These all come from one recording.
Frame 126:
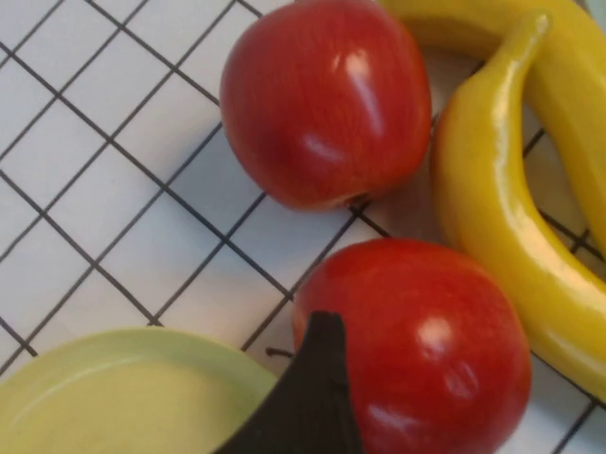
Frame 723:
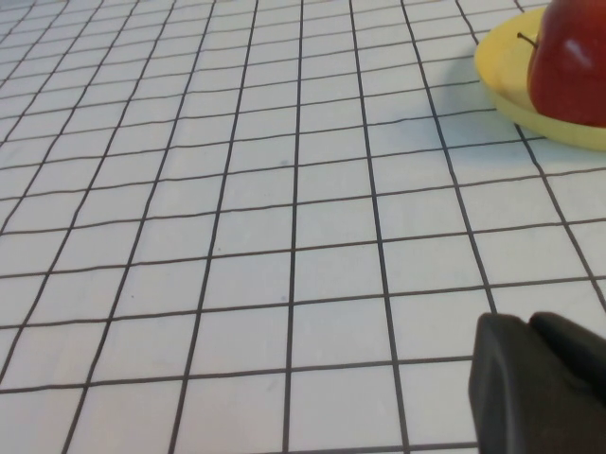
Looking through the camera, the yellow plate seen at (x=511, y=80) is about 41.3 centimeters away.
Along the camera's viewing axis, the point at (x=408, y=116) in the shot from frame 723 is 40.6 centimeters out.
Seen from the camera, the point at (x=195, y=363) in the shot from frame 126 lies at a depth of 24.7 centimeters.
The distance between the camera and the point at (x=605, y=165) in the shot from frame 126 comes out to 21.5 centimeters.
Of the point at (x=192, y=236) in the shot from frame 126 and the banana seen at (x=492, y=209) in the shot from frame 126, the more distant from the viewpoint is the point at (x=192, y=236) in the shot from frame 126.
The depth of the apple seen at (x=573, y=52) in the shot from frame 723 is 32.9 centimeters.
